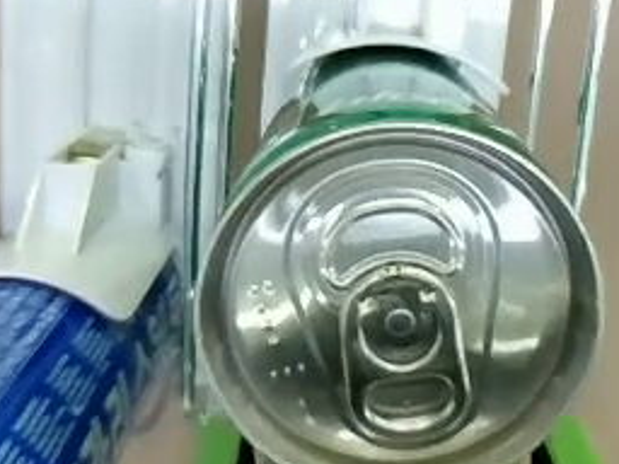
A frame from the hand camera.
Question: Find the real distance, not the image one, between pixel <436, 421> and pixel <15, 409>. Answer in cm. A rough figure will do.
Answer: 8

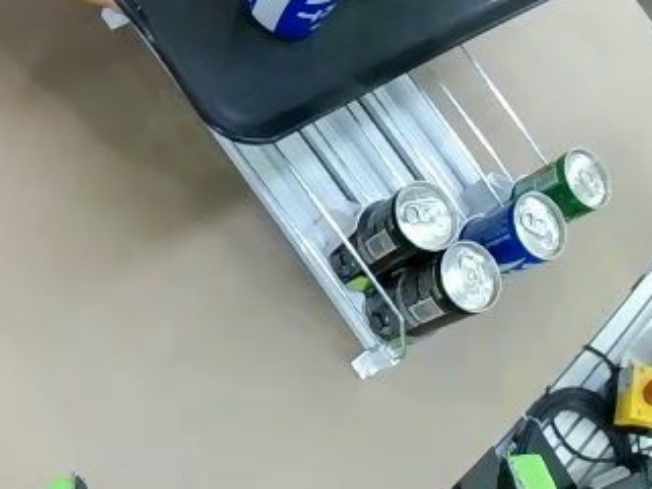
Question: Find the real distance, not the image one, between pixel <19, 84> and pixel <543, 256>. Answer in cm. A rough figure will do.
Answer: 43

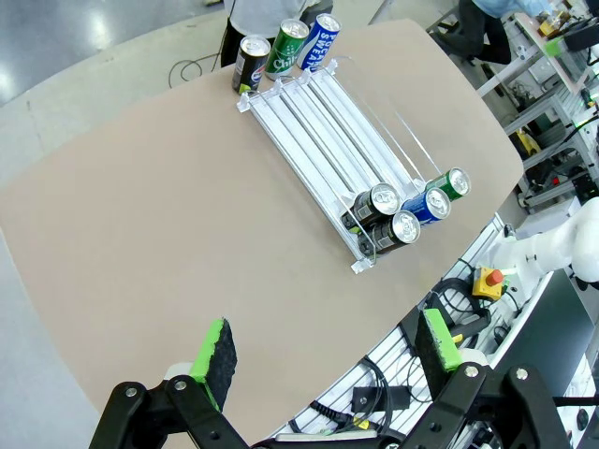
Question: Find the real distance, not the image one, between pixel <89, 62> and pixel <390, 58>. Answer in cm. A rough figure will do.
Answer: 156

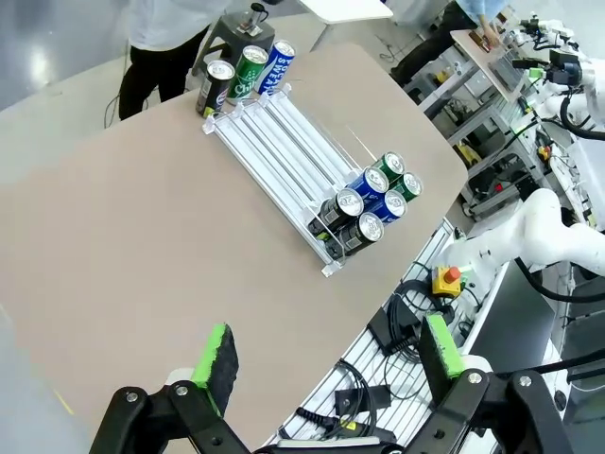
Question: Find the real distance, not the image one, between pixel <303, 188> and pixel <437, 220>. Answer in cm. A rough figure will do.
Answer: 40

